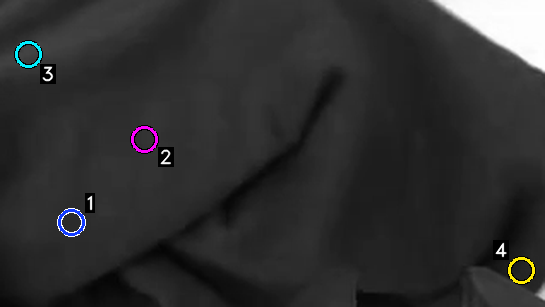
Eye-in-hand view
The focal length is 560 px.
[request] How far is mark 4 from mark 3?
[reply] 7.0 inches
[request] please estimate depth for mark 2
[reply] 7.2 inches
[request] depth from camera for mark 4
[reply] 7.3 inches
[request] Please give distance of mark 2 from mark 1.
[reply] 1.3 inches
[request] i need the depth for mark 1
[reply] 7.1 inches
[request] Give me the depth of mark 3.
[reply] 7.4 inches
